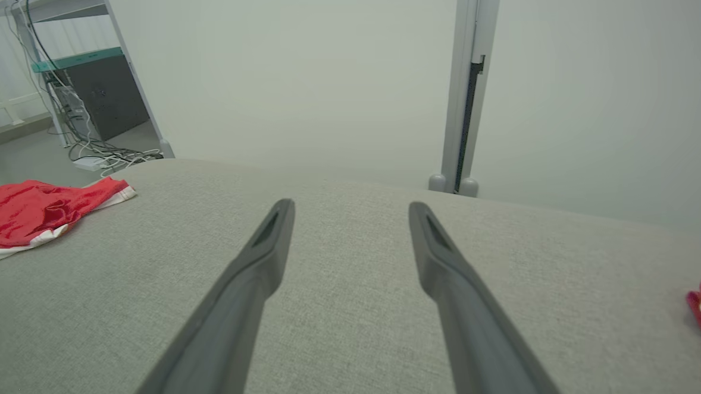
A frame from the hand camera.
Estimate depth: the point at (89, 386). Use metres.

0.206

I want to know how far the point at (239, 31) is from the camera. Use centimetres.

68.9

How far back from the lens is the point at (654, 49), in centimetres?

40.8

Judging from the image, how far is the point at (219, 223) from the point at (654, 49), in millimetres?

678

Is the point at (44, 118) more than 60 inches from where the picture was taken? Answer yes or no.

Yes.

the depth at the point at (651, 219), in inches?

20.9

